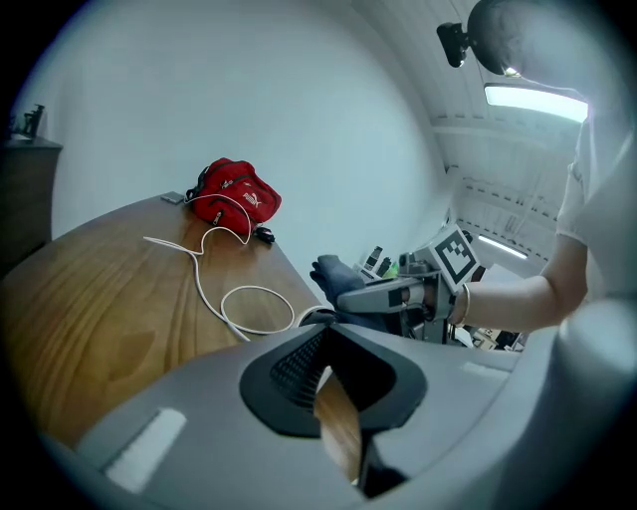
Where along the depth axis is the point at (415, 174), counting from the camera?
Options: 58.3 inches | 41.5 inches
58.3 inches
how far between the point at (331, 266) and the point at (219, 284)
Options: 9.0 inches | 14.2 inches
9.0 inches
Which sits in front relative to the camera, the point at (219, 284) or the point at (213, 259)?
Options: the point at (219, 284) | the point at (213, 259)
the point at (219, 284)
